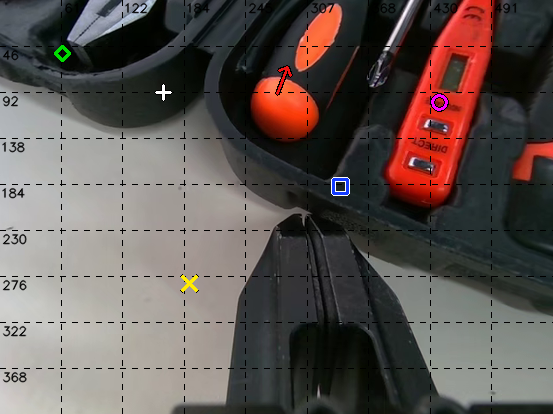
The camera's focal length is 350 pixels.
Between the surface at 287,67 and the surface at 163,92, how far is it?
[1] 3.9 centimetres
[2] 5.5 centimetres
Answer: [1]
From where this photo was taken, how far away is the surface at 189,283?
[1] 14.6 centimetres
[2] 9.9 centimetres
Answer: [2]
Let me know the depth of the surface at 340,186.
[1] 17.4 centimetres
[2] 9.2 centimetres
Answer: [2]
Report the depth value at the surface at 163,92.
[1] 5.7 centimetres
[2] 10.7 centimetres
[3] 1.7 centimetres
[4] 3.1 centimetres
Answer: [2]
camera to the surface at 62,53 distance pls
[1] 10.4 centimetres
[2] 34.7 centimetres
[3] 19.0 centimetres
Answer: [1]
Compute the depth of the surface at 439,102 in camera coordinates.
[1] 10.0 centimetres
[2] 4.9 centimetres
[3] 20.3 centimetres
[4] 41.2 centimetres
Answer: [1]
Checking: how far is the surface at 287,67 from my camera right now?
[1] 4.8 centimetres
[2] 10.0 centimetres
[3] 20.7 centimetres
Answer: [2]
